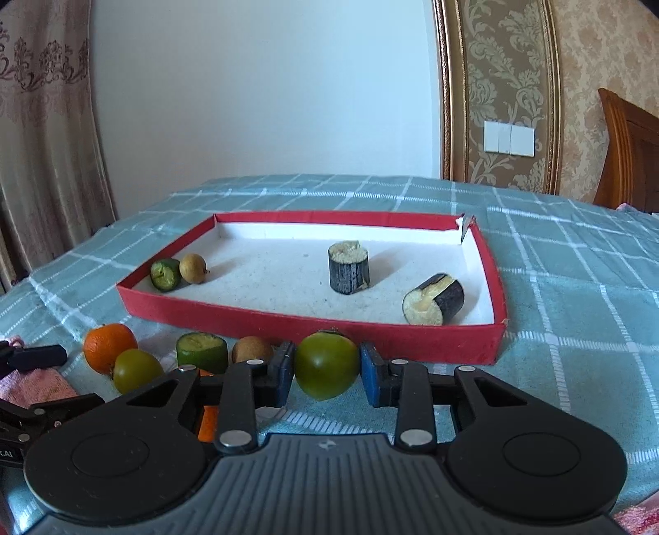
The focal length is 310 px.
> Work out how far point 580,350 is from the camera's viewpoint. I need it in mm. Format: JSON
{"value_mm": 169}
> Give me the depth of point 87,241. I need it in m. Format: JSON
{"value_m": 0.476}
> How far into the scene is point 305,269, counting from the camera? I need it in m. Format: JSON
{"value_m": 0.302}
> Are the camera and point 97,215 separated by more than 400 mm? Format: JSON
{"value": true}
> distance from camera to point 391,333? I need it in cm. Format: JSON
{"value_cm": 17.5}
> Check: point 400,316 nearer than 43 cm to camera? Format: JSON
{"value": true}
